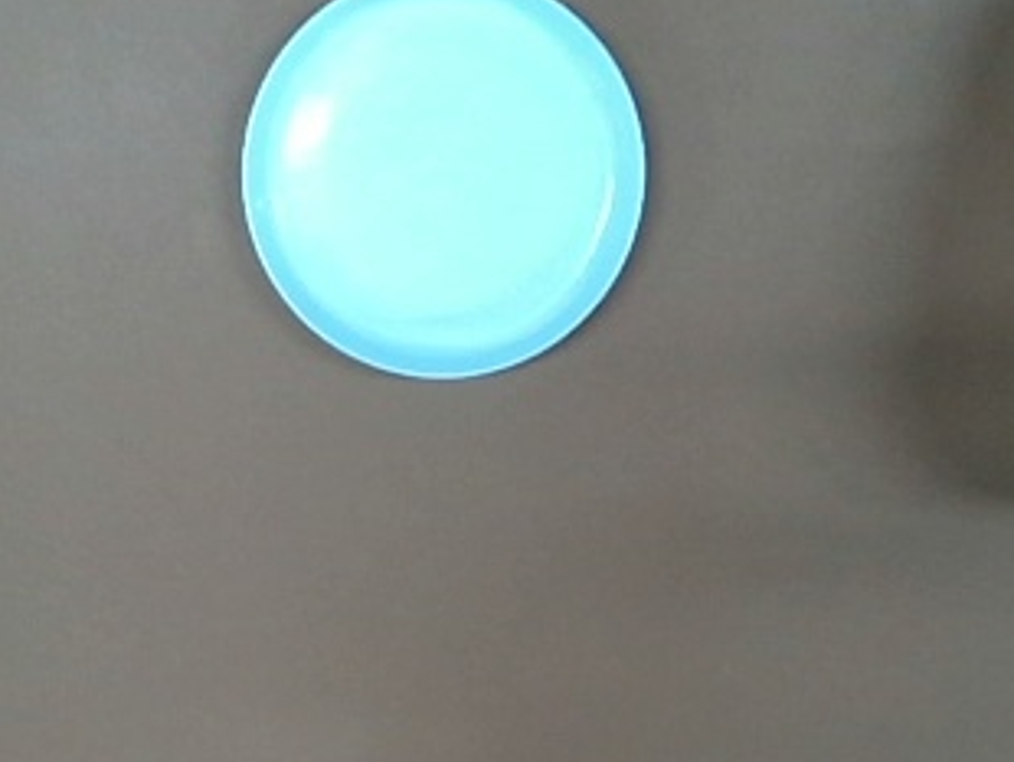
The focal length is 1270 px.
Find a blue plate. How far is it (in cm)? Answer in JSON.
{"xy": [446, 142], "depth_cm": 59.0}
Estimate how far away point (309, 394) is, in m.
0.625
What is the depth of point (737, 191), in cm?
59.9
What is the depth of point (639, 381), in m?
0.619
